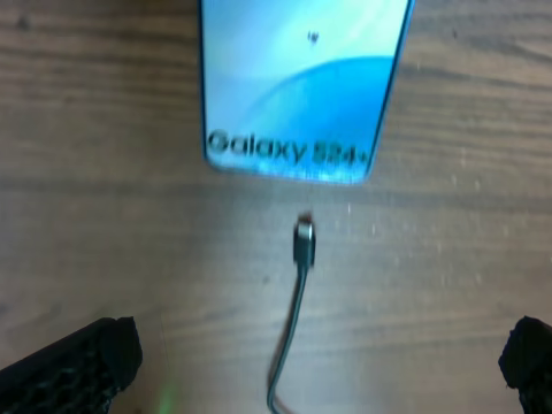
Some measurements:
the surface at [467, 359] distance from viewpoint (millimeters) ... 263
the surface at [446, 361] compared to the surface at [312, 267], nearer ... surface at [312, 267]
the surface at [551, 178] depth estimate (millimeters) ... 173
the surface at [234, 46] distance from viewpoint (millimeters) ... 140
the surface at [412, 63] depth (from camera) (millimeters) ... 147
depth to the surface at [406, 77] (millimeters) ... 150
